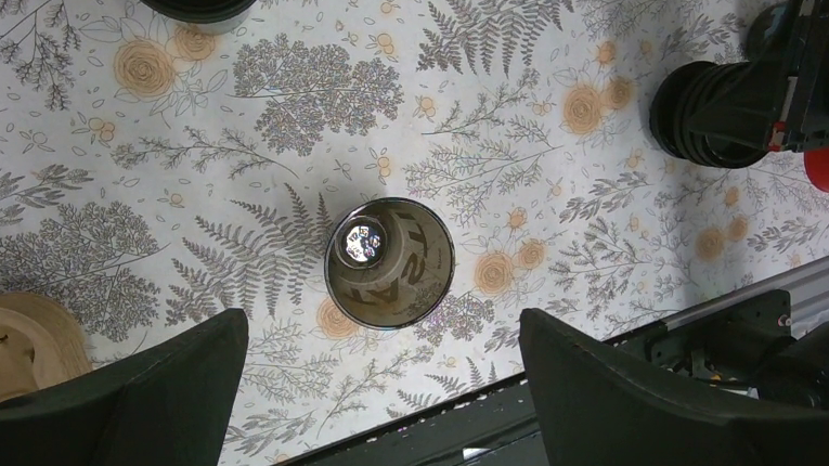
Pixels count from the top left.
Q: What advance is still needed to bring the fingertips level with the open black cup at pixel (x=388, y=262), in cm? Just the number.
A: 16.4
